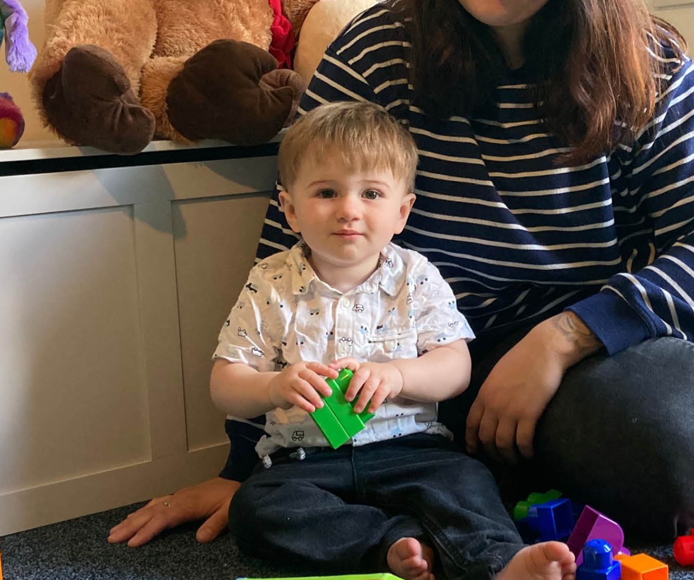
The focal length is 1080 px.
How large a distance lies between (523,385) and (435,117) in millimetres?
333

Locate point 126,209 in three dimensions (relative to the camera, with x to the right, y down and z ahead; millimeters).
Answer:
(-271, -100, 1363)

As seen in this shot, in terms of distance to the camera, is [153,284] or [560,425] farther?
[153,284]

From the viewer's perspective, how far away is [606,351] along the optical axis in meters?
1.14

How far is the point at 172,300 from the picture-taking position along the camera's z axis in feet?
4.59

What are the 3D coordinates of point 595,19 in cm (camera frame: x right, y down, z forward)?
(28, -30, 118)

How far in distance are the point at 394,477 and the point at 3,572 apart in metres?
0.42

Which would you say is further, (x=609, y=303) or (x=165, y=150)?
(x=165, y=150)

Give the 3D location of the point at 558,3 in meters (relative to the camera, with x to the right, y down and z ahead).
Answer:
(0.25, -0.34, 1.23)

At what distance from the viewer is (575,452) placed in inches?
44.4

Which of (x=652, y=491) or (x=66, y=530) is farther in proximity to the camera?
(x=66, y=530)

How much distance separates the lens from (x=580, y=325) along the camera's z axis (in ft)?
3.79

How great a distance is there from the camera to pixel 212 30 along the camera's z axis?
1569 mm

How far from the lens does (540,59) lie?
1.25 metres

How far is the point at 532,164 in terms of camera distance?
123 centimetres

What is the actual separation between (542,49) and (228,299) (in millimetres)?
521

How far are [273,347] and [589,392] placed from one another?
1.11 ft

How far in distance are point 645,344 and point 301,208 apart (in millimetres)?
395

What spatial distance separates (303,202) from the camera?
1151 millimetres

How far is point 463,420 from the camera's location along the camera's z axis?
1.27 metres

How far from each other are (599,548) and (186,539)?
18.9 inches
